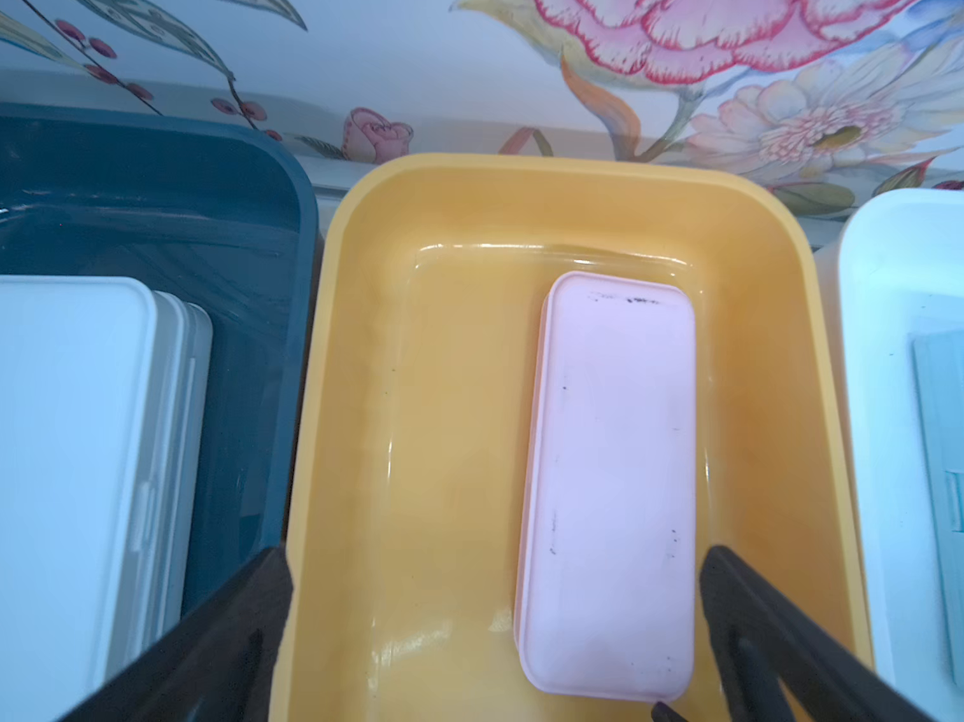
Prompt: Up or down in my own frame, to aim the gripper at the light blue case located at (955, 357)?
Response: Down.

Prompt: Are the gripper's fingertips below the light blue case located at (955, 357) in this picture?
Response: Yes.

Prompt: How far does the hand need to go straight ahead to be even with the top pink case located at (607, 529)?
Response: 9.2 cm.

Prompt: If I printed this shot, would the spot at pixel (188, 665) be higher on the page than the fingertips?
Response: No.

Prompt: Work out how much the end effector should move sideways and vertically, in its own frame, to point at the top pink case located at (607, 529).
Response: Right by 5.7 cm; down by 9.9 cm.

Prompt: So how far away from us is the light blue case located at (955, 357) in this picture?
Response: 26.2 cm.

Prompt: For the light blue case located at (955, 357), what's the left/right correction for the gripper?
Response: Right by 28.1 cm.

